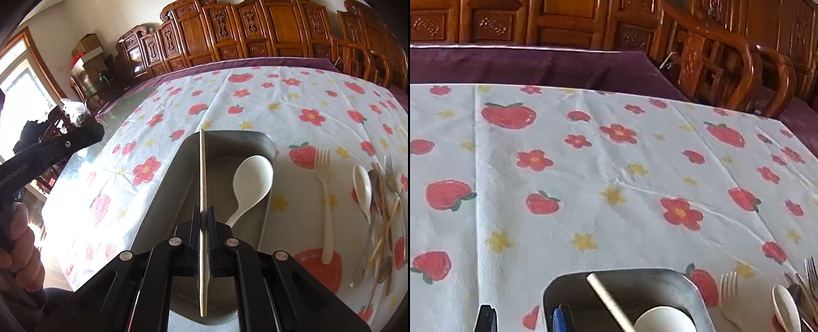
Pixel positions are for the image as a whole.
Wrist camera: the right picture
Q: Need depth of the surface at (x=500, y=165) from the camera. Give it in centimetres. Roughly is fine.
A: Approximately 42 cm.
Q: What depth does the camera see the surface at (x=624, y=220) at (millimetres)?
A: Approximately 400 mm.
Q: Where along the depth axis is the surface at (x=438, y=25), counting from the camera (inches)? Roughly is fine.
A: Approximately 42 in.
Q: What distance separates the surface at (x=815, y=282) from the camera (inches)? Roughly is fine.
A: Approximately 16 in.
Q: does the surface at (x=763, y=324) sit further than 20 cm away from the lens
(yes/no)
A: Yes.
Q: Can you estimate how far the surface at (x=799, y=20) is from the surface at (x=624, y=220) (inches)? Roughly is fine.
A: Approximately 62 in.
